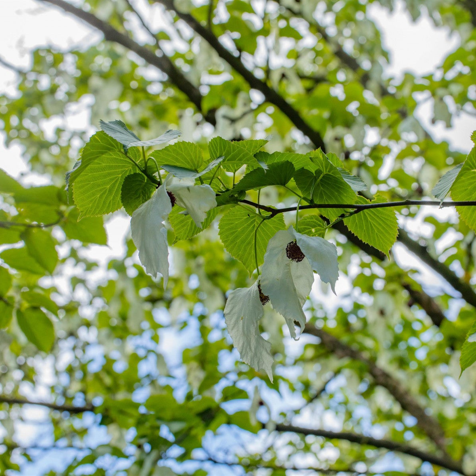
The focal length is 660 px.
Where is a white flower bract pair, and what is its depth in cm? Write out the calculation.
Position in the image: (279, 291)
Edge pixels: (239, 351), (317, 237)
Span in the image = √((317 - 239)² + (351 - 237)²) = 138 px
Actual span ≈ 15.5 cm
Depth = focal length × actual span / span in the image = 660 × 15.5 / 138 = 74.1 cm
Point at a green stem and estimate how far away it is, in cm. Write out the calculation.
Position in the image: (255, 247)
Edge pixels: (257, 275), (262, 217)
Span in the image = √((262 - 257)² + (275 - 217)²) = 58 px
Actual span ≈ 6.9 cm
Depth = focal length × actual span / span in the image = 660 × 6.9 / 58 = 78.5 cm
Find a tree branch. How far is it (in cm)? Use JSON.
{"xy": [454, 202], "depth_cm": 79.6}
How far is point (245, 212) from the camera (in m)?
0.806
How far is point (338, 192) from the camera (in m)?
0.791
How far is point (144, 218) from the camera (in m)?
0.677
